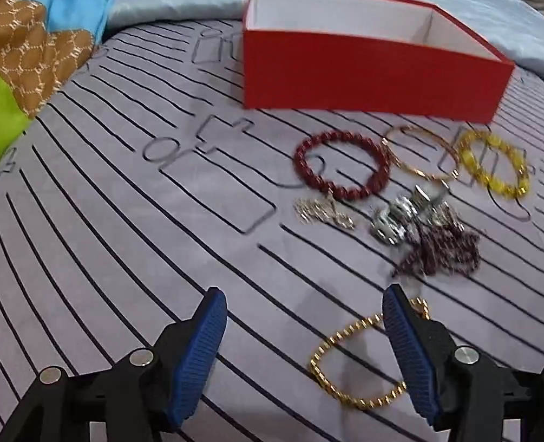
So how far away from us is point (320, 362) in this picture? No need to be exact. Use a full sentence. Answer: Looking through the camera, point (320, 362) is about 13 cm away.
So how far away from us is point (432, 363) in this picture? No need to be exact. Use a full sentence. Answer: Looking through the camera, point (432, 363) is about 7 cm away.
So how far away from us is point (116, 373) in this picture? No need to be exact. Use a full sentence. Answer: Looking through the camera, point (116, 373) is about 7 cm away.
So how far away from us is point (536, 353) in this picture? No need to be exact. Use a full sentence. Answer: Looking through the camera, point (536, 353) is about 13 cm away.
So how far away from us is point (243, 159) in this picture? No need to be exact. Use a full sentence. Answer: Looking through the camera, point (243, 159) is about 21 cm away.
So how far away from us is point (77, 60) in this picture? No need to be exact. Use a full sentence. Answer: Looking through the camera, point (77, 60) is about 33 cm away.
